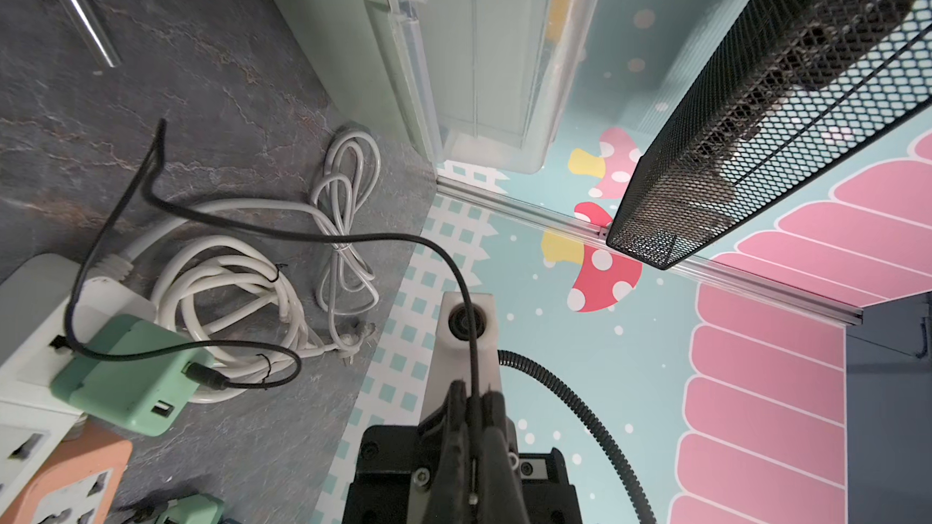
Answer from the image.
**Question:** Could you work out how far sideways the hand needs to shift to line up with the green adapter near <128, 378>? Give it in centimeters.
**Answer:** left: 15.8 cm

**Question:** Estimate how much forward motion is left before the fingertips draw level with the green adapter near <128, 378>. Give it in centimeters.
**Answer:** 6.1 cm

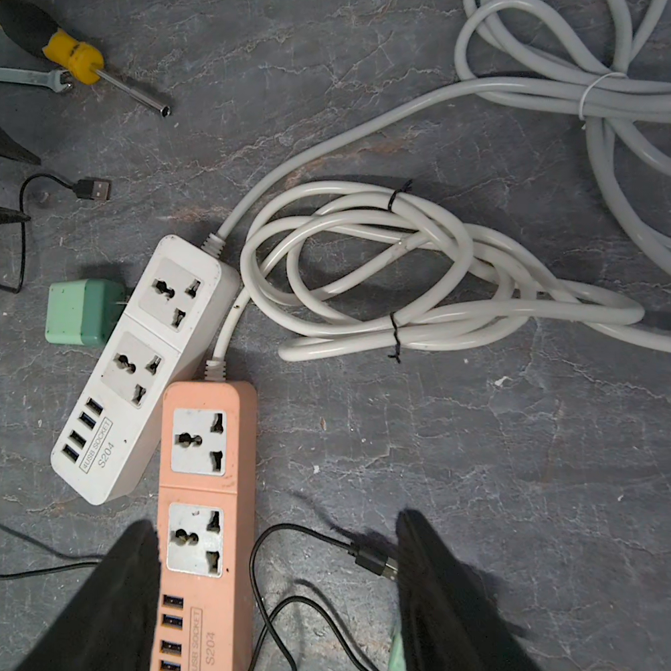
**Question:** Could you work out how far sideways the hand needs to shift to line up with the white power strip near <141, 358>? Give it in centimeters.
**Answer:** left: 8.2 cm

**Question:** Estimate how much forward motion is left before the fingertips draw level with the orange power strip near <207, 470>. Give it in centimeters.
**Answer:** 12.5 cm

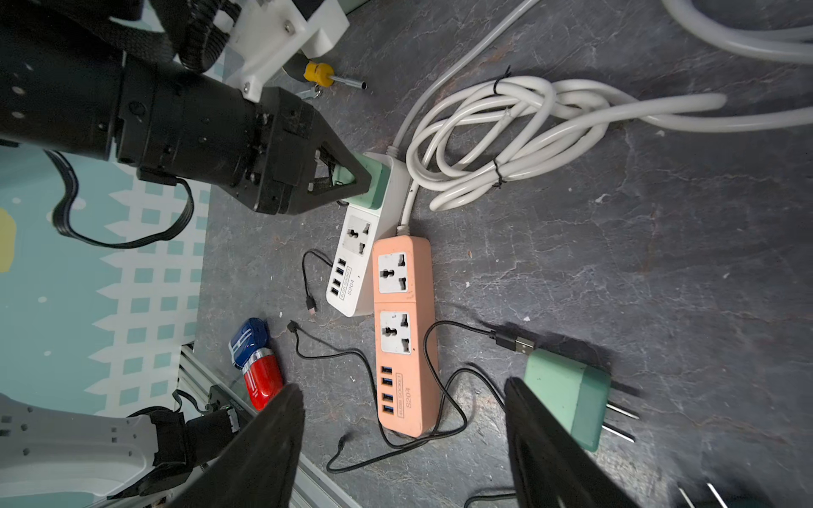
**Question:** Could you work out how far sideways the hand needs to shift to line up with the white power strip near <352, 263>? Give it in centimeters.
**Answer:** left: 5.2 cm

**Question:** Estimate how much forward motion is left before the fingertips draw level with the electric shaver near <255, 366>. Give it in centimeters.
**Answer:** 22.1 cm

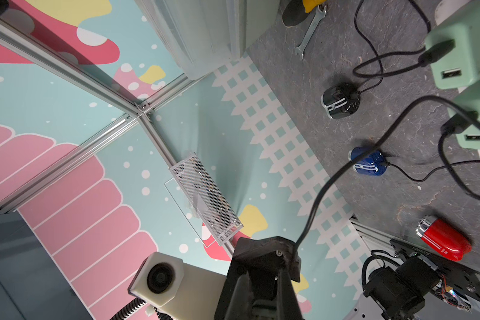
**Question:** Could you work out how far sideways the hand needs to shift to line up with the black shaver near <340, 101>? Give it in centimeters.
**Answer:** right: 13.2 cm

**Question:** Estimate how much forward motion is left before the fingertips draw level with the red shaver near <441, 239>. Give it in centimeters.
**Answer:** 19.4 cm

